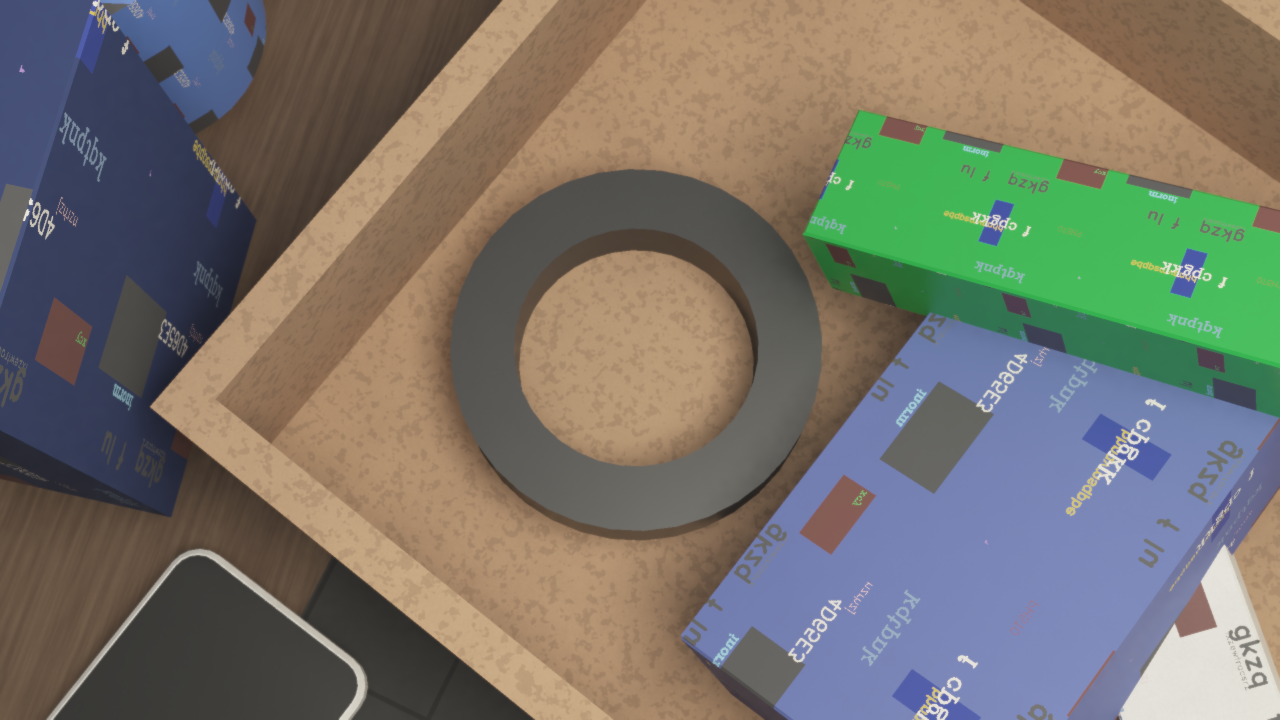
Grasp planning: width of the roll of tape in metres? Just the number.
0.115
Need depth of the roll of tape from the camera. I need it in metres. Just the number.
0.539
